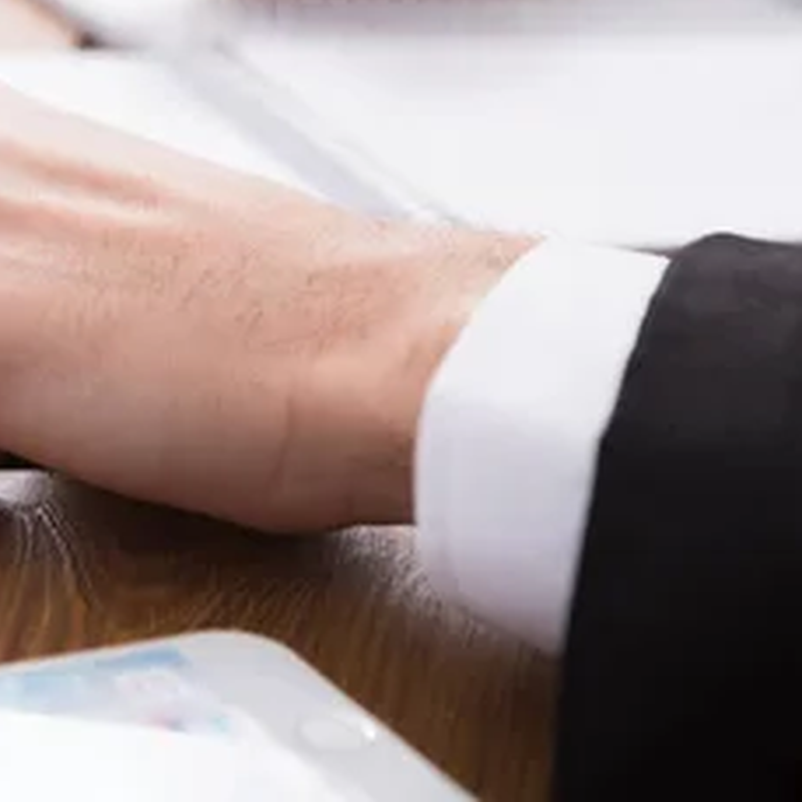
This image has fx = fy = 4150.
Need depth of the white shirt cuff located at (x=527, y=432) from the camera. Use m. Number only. 0.75
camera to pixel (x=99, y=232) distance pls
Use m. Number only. 0.79
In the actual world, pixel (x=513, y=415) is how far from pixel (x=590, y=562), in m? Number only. 0.04
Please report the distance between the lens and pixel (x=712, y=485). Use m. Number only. 0.73
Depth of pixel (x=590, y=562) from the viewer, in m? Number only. 0.73
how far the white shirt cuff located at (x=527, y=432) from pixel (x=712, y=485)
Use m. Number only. 0.04
